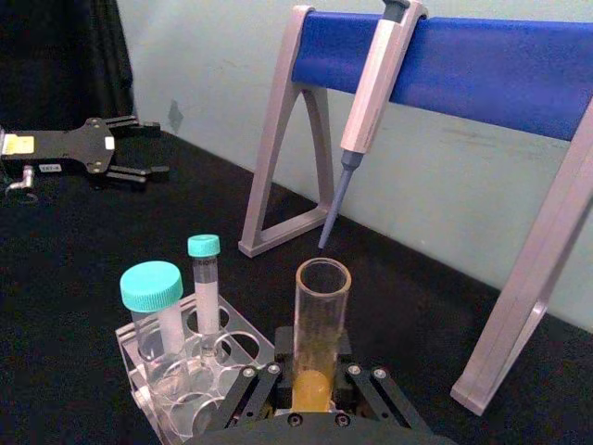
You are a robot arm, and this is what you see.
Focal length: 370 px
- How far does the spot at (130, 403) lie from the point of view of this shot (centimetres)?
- Estimated at 27.7 cm.
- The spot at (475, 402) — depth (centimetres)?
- Around 27.7 cm.
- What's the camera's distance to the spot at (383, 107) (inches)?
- Close to 11.7 in.
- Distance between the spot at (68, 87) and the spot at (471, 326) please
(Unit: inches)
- Close to 38.7 in.
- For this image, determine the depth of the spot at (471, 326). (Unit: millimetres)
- I'd say 363 mm.
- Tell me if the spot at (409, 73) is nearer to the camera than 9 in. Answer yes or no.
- No.
